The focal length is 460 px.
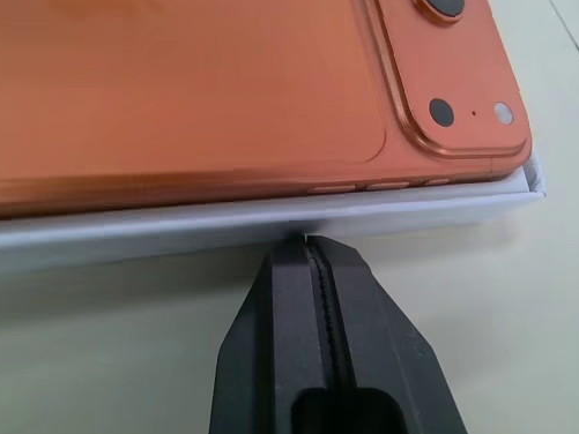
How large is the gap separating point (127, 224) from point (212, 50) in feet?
0.121

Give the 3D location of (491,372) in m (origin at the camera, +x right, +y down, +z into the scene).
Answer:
(0.048, 0.037, 0.110)

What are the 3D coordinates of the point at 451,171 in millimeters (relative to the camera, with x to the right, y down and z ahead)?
(36, -10, 105)

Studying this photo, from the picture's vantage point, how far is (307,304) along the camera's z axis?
0.069m

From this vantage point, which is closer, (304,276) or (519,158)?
(304,276)

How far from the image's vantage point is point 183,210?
0.252 feet

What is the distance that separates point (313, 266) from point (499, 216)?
7.5 centimetres

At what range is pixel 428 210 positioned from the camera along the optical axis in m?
0.105

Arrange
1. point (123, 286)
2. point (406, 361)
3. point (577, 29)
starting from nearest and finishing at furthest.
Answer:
1. point (406, 361)
2. point (123, 286)
3. point (577, 29)

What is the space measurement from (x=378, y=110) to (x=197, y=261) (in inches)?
1.96

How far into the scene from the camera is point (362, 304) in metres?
0.069

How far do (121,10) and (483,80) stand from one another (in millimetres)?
84

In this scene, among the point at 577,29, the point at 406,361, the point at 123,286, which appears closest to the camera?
the point at 406,361

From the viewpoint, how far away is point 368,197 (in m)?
0.096

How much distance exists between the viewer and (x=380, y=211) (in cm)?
9.7

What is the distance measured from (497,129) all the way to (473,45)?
2.2cm

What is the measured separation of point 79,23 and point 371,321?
69 mm

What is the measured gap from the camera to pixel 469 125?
0.108 metres

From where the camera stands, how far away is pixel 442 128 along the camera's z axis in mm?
103

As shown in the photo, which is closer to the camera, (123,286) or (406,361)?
(406,361)

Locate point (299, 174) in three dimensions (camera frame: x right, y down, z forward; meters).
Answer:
(0.002, -0.008, 0.083)

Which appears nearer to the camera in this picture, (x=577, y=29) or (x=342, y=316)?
(x=342, y=316)

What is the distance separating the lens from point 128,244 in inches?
3.05
